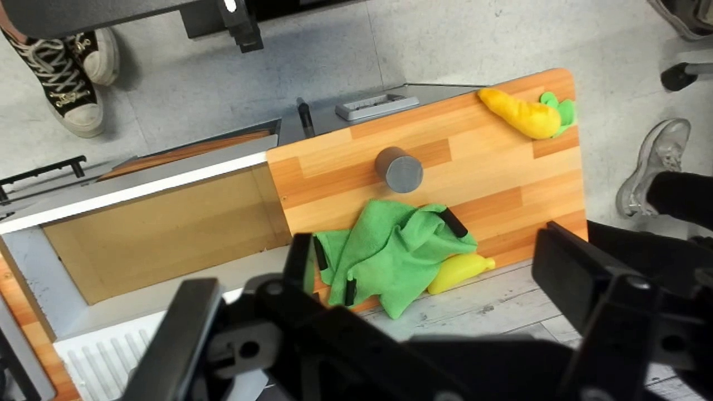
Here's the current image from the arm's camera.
> Estimate, in the real 3D scene, the distance from the yellow banana located at (459, 272) to the dark end strip located at (453, 223). I need it in cm.
7.1cm.
> Compute the depth of the dark end strip located at (453, 223) in camera coordinates. I need it in cm.
51.4cm.
> Determine whether the point at (198, 75) is positioned at a distance of less than 150cm from the camera. True or false?
True.
> What's the distance from my viewpoint to the yellow banana located at (459, 272) (cm)?
53.8cm.
> What's the camera-distance offset of the point at (460, 187) beyond the grey cylinder located at (403, 173) (cm)?
8.0cm.
> Quick one: depth of the point at (610, 161) (cm)?
112.6cm.
> Need to know the nearer one: the point at (171, 267) or the point at (77, 82).
The point at (171, 267).
> Would you say the point at (146, 53) is behind the point at (686, 141), depth-wise, from the camera's view? True or false?
False.
